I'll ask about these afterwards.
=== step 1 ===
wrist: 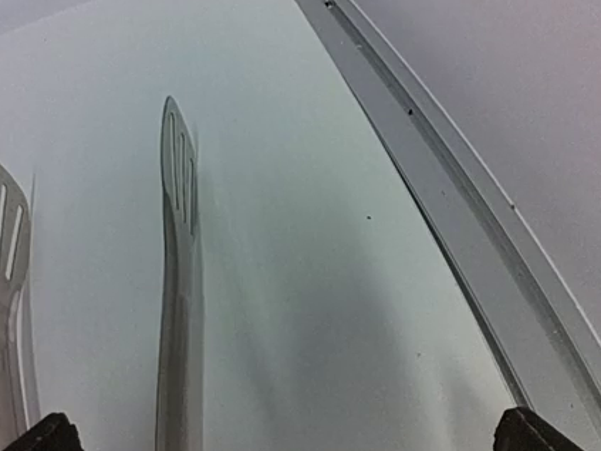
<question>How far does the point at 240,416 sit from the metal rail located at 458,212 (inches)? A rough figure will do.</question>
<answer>5</answer>
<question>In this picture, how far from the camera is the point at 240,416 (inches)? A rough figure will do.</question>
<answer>6</answer>
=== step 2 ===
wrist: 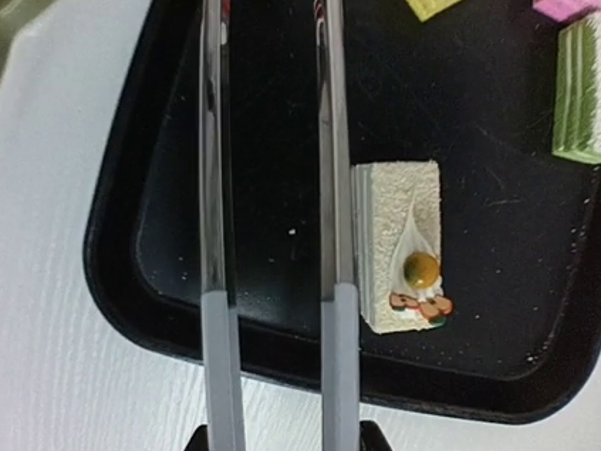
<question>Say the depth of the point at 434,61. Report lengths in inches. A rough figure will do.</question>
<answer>8</answer>
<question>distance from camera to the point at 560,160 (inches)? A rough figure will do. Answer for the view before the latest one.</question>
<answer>7</answer>
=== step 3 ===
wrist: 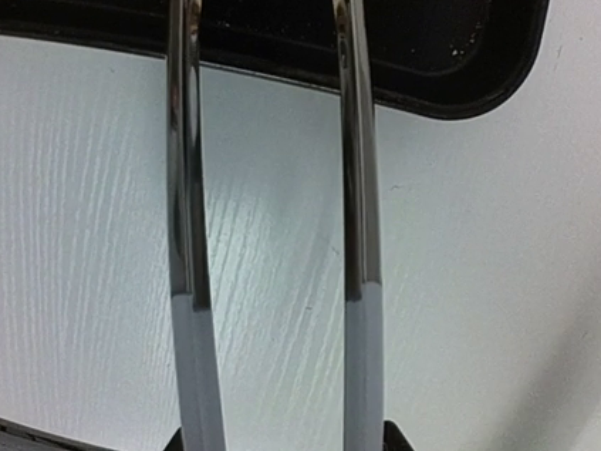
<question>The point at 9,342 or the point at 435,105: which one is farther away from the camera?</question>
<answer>point at 9,342</answer>
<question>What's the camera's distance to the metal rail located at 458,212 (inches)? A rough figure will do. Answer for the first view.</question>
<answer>8</answer>
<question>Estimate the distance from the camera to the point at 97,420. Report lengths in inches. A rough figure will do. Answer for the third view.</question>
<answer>9</answer>
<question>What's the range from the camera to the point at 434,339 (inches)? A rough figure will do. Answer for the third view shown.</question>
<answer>9</answer>
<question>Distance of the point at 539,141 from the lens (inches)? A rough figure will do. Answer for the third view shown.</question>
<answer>8</answer>
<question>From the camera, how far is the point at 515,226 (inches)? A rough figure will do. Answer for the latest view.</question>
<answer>8</answer>
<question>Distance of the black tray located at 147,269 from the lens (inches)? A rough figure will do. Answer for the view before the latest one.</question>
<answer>8</answer>
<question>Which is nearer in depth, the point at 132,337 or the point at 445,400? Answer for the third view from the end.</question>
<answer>point at 445,400</answer>
